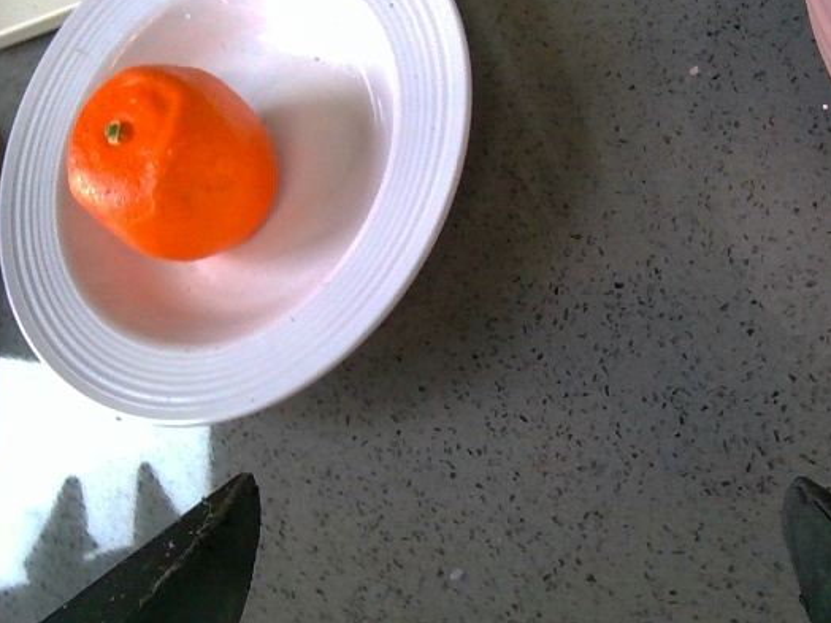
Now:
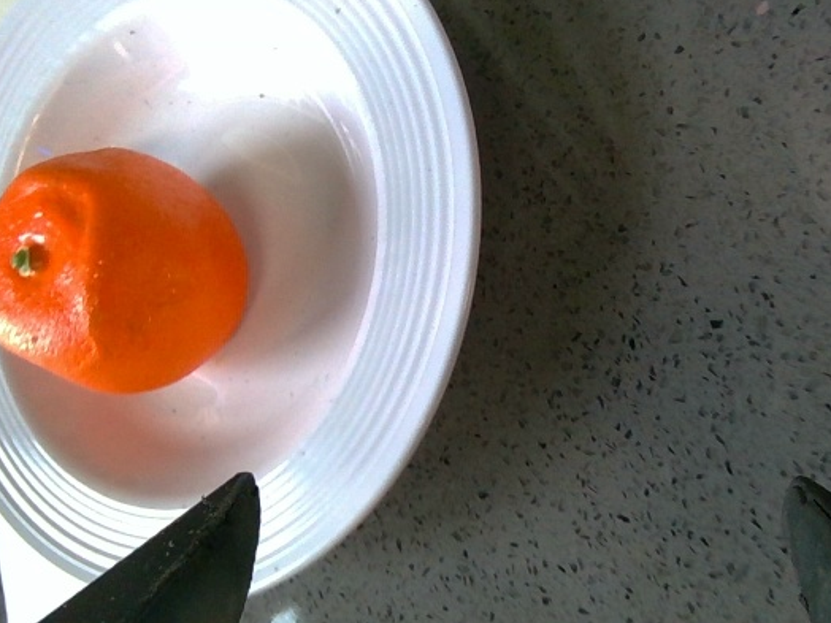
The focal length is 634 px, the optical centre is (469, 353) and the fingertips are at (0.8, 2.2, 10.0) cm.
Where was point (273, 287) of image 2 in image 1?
[293, 204]
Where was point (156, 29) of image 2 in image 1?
out of view
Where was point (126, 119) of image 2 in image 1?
[204, 54]
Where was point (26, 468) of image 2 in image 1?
[58, 303]
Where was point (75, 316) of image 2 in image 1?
[145, 179]
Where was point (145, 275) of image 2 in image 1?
[204, 162]
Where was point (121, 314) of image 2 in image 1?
[180, 186]
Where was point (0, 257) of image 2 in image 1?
[94, 127]
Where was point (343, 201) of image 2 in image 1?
[363, 150]
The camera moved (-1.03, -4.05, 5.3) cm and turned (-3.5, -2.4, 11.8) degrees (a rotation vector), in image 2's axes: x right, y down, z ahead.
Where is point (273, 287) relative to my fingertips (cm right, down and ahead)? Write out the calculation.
Same point in image 1: (293, 204)
Lens distortion: small
Without the rotation = (293, 204) rotated by (3.5, 2.4, -11.8) degrees = (288, 202)
Parallax in y = 202 - 287 = -85 px
Pixels from centre = 202 - 353 = -151 px
Depth = (focal length × move down - pixels from centre × move ahead) / parallax = (634 × (-4.05) - (-151) × 5.3) / (-85) = (-2567.7 - (-800.3)) / (-85) = -1767.4 / (-85) = 20.8 cm
Right of the camera = (x - centre x) × depth / focal length = (273 - 469) × 20.8 / 634 = -6.4 cm
Down from the camera = (y - centre y) × depth / focal length = (287 - 353) × 20.8 / 634 = -2.2 cm
From the fingertips = (right, down, depth) - fingertips = (-6.4, -2.2, 20.8) - (0.8, 2.2, 10.0) = (-7.2, -4.4, 10.8) cm
Is that point where the fingertips would close? no
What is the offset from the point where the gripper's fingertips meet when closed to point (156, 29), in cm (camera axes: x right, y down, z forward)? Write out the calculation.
Same point in image 1: out of view, so can't triangulate
Depth ≈ 21.1 cm
Right of the camera ≈ -10.6 cm
Down from the camera ≈ -10.9 cm
From the fingertips = (right, down, depth) - fingertips = (-10.6, -10.9, 21.1) - (0.8, 2.2, 10.0) = (-11.4, -13.1, 11.1) cm
Is that point where the fingertips would close? no
